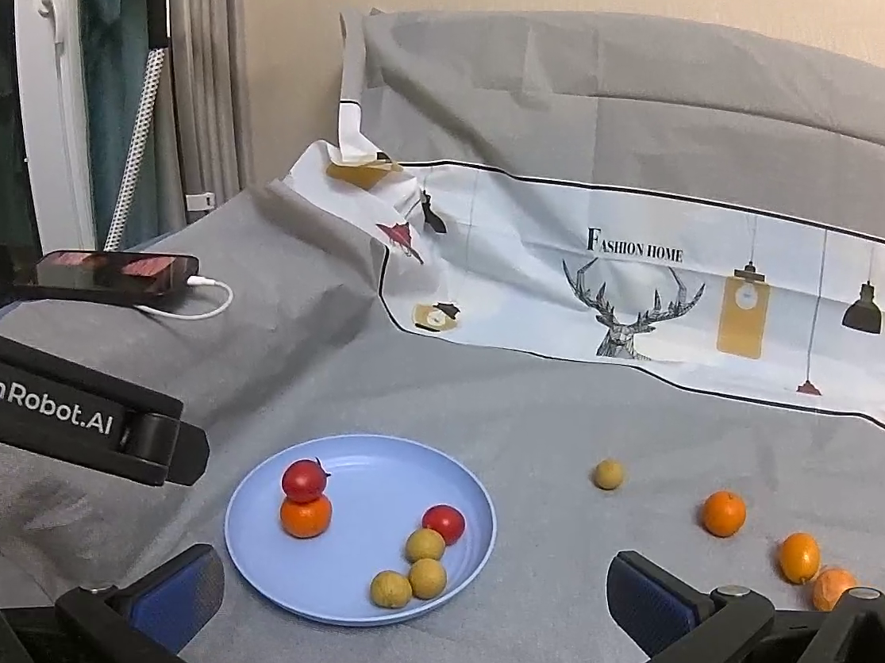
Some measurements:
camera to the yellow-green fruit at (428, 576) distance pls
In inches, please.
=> 14.9
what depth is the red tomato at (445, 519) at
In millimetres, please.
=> 421
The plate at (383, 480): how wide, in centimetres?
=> 19.3
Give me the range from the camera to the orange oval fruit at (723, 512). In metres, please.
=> 0.431
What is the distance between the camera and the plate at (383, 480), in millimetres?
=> 483
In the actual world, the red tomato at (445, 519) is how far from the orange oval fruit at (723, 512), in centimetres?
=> 22.7
